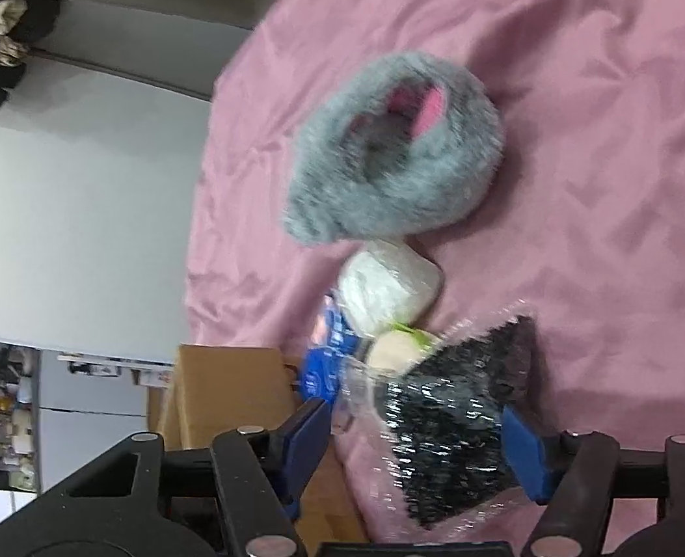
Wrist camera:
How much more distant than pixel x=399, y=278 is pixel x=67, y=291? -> Looks like 107.1 centimetres.
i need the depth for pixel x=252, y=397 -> It's 28.6 centimetres away.
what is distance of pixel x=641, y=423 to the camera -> Close to 13.0 centimetres.
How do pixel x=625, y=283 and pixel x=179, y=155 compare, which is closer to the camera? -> That's pixel x=625, y=283.
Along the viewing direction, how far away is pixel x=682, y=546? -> It's about 4.5 centimetres away.
